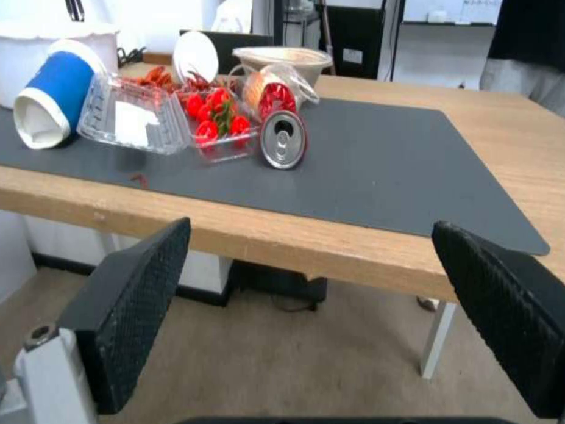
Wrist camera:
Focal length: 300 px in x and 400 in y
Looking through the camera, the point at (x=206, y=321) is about 115.7 cm away.
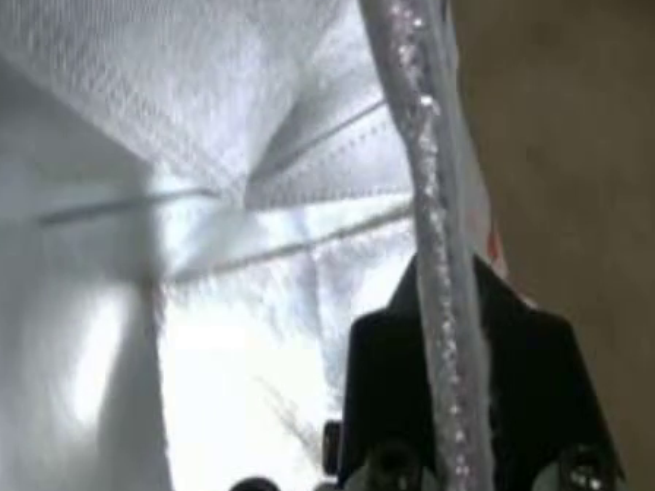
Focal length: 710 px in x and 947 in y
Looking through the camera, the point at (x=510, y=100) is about 69.1 cm away.
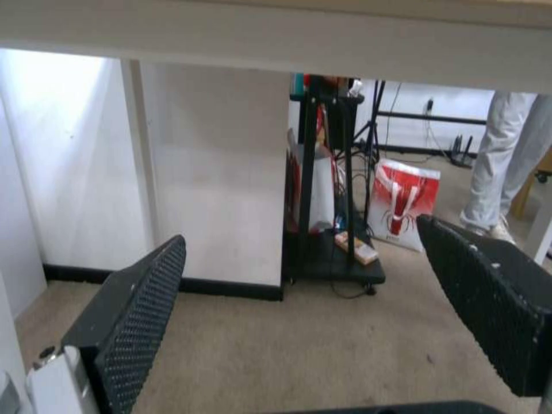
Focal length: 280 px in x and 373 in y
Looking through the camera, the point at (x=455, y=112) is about 280.7 cm away.
